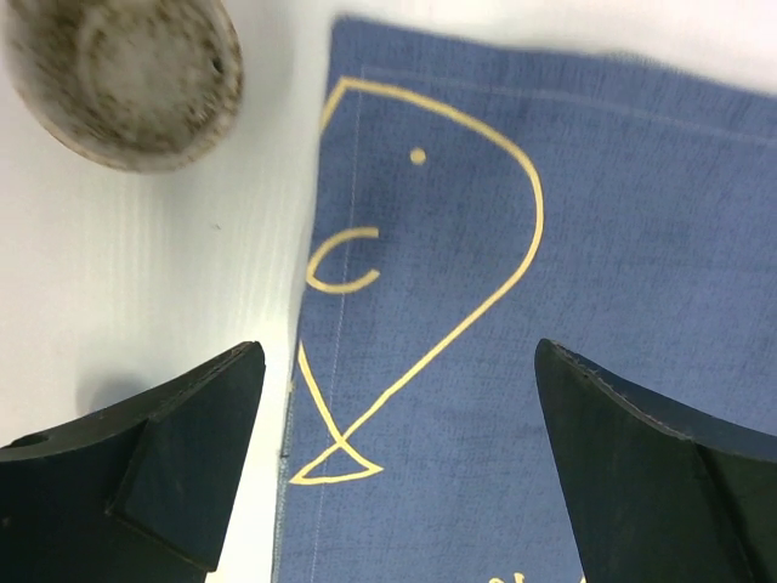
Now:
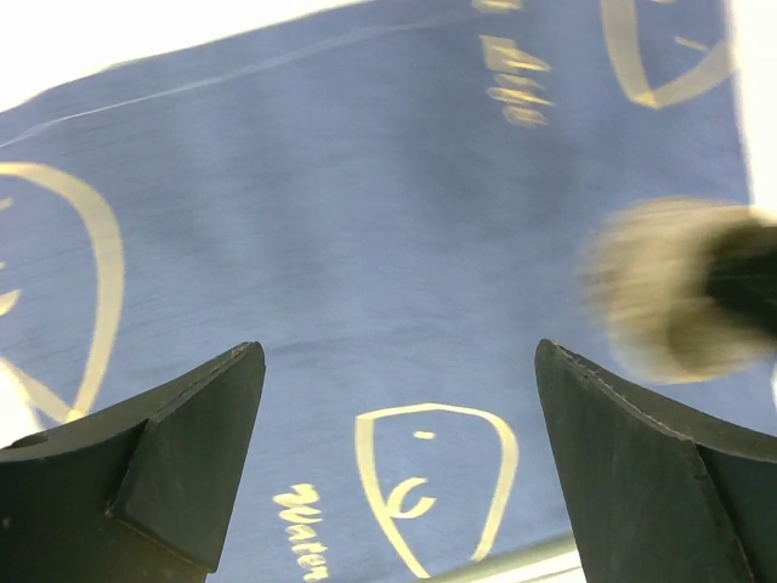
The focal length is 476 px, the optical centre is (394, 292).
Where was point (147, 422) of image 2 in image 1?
on the gripper
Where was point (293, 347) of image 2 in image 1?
hidden
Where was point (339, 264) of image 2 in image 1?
[686, 369]
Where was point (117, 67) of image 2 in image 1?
[622, 60]
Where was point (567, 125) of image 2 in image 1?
out of view
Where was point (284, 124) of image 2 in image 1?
[732, 208]
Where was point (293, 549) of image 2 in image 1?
out of view
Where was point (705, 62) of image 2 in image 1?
out of view
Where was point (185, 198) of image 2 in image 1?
[598, 240]
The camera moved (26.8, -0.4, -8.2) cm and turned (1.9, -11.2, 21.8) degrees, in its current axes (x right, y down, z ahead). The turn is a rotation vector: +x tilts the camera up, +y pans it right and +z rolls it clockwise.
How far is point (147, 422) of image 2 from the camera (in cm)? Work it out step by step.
Same point in image 1: it moves with the camera, so can't triangulate
Depth by eye ≈ 8.5 cm
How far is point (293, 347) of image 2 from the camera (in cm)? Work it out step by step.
Same point in image 1: hidden, so can't triangulate
Depth by eye ≈ 33.2 cm
